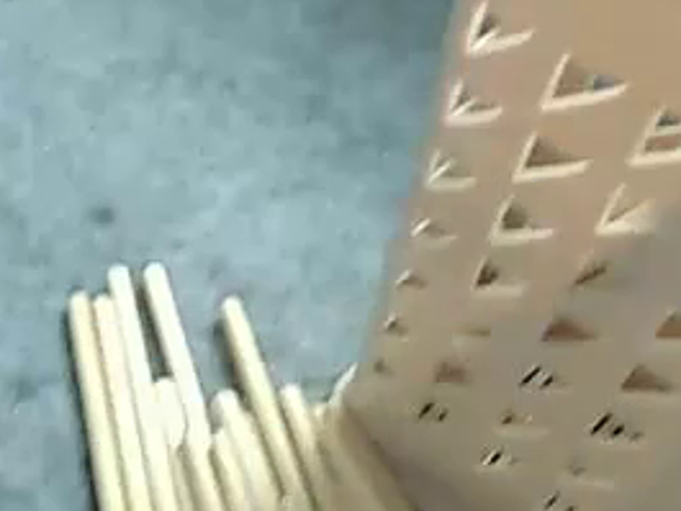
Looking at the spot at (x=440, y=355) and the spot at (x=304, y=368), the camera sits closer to the spot at (x=440, y=355).
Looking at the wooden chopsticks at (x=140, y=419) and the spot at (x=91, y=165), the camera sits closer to the wooden chopsticks at (x=140, y=419).
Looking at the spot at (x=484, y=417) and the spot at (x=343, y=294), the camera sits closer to the spot at (x=484, y=417).
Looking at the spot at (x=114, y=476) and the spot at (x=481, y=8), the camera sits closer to the spot at (x=481, y=8).
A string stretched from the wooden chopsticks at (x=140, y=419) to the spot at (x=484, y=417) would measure 3.2 in.
